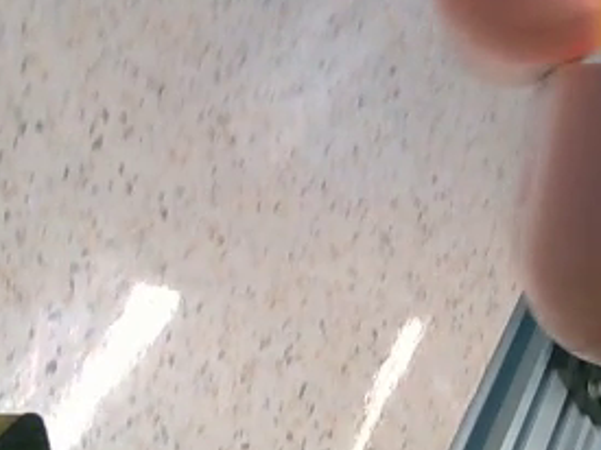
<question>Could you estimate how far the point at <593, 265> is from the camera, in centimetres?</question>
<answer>8.2</answer>
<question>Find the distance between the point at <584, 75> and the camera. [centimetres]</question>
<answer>8.2</answer>
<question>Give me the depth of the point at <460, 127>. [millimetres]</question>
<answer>425</answer>
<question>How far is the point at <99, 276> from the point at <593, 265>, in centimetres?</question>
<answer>21.7</answer>
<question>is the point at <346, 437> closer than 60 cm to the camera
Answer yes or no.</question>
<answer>yes</answer>
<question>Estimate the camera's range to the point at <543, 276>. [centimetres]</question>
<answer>8.6</answer>
